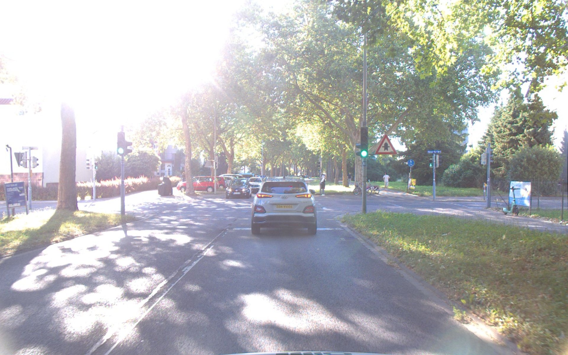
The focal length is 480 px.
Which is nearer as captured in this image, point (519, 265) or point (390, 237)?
point (519, 265)

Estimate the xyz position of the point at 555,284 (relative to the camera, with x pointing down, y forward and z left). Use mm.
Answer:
(1333, 6069, -3385)

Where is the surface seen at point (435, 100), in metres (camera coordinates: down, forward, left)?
(-5.58, 37.55, -11.56)

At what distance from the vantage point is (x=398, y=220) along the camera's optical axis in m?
14.7

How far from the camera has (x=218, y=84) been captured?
1401 inches

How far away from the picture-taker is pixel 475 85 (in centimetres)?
3757

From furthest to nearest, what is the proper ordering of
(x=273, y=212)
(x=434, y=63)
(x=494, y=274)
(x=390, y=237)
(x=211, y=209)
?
1. (x=211, y=209)
2. (x=434, y=63)
3. (x=273, y=212)
4. (x=390, y=237)
5. (x=494, y=274)

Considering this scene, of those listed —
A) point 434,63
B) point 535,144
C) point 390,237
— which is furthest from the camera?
point 535,144

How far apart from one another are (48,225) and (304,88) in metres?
27.3

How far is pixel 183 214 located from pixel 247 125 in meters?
34.1

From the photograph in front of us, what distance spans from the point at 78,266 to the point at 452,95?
33668 millimetres

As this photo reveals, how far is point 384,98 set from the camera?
3273 cm

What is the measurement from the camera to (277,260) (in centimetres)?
889

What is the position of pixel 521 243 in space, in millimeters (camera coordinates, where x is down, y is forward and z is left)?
(1156, 8444, -4120)

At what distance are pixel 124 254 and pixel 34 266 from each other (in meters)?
1.70

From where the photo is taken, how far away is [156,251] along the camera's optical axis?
10.1 meters

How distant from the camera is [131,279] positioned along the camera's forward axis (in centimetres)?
729

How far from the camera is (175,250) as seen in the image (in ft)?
33.8

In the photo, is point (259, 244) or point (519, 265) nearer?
point (519, 265)

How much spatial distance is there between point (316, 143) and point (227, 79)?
2297 cm

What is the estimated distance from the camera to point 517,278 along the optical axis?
21.3 feet

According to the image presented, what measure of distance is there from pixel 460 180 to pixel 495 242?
5151cm

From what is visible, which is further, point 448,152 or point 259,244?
point 448,152
